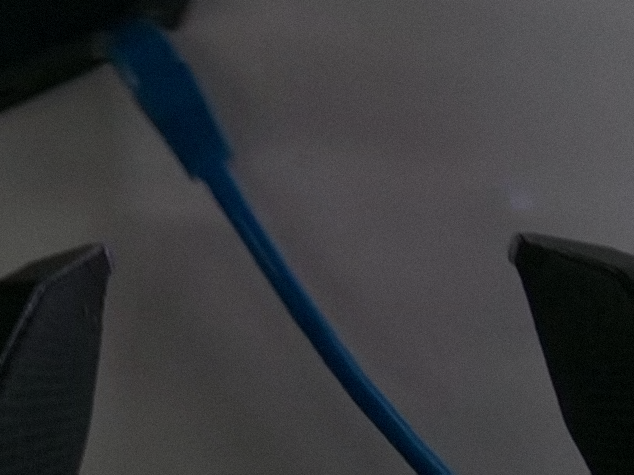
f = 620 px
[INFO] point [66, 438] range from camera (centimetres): 7.6
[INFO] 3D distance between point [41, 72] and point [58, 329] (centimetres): 5.5
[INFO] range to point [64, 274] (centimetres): 7.8
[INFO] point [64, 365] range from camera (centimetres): 7.7
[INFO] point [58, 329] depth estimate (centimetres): 7.5
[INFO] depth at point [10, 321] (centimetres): 6.5
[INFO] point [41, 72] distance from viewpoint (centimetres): 10.6
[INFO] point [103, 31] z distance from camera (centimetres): 10.7
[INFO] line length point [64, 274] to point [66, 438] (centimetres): 2.1
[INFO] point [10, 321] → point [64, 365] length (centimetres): 1.4
